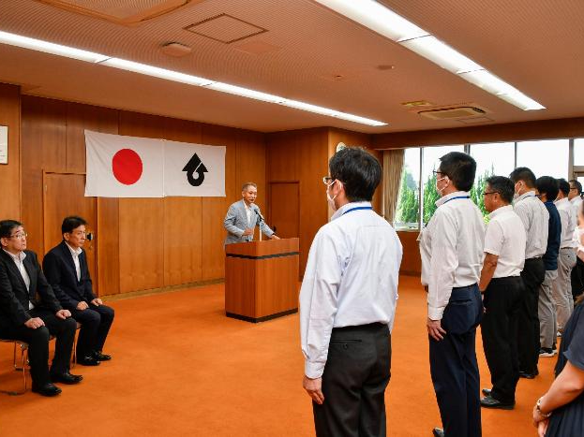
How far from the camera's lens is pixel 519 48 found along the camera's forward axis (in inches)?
180

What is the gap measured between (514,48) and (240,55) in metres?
2.62

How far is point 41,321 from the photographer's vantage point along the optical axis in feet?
12.7

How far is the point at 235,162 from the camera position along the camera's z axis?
386 inches

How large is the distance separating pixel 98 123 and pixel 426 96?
16.4ft

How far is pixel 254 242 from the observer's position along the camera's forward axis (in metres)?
6.11

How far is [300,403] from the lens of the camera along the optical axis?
370 cm

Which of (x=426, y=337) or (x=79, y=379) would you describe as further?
(x=426, y=337)

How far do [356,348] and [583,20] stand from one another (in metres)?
3.50

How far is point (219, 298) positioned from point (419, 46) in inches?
201

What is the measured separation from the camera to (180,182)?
867cm

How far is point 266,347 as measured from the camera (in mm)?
5153

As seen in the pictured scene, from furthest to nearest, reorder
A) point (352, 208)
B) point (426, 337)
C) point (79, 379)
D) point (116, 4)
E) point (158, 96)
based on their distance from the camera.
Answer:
point (158, 96) → point (426, 337) → point (79, 379) → point (116, 4) → point (352, 208)

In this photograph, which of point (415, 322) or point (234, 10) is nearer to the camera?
point (234, 10)

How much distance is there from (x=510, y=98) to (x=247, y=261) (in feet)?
14.4

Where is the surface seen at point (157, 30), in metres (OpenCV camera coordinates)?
(-1.14, -1.59, 4.03)

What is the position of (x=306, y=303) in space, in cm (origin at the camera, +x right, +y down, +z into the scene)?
(6, 35, 196)

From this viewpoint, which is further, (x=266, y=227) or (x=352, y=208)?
(x=266, y=227)

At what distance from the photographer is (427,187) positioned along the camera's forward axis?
34.5ft

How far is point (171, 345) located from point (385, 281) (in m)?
3.81

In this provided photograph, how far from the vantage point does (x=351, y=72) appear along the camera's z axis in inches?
212

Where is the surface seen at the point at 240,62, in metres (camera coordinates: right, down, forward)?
(-0.54, -1.63, 4.99)

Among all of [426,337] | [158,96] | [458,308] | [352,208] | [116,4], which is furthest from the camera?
[158,96]
